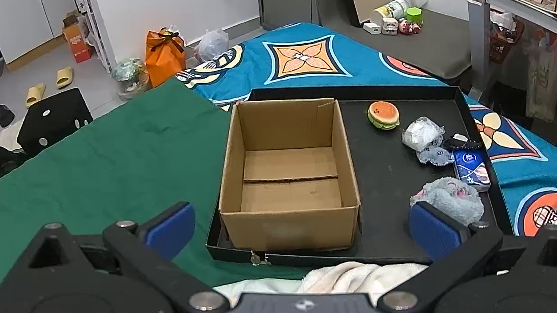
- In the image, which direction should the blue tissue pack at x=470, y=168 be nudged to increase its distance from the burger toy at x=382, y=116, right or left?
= right
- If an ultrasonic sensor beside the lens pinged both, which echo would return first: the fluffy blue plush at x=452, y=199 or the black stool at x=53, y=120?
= the fluffy blue plush
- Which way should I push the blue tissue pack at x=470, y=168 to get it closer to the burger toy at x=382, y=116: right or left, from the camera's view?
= left
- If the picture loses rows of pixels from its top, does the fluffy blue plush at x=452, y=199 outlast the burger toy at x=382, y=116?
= yes
